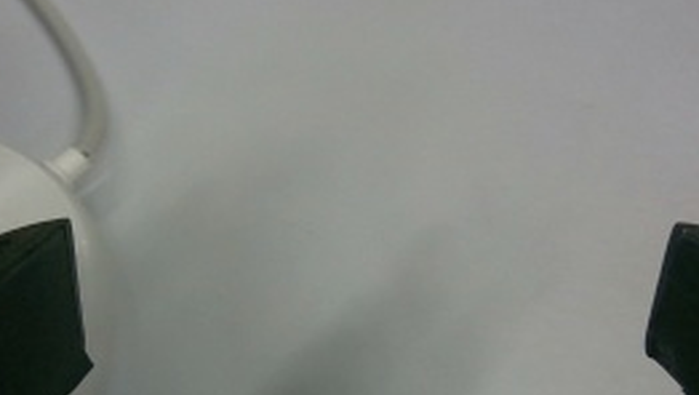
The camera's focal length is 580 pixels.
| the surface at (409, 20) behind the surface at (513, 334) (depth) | 7.1 cm |
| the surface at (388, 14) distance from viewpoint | 26.8 cm |
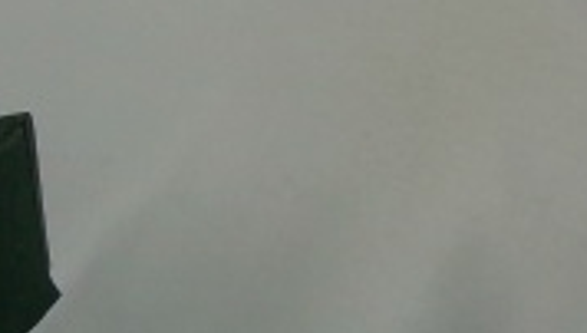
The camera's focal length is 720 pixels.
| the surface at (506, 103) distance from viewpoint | 24.7 cm |
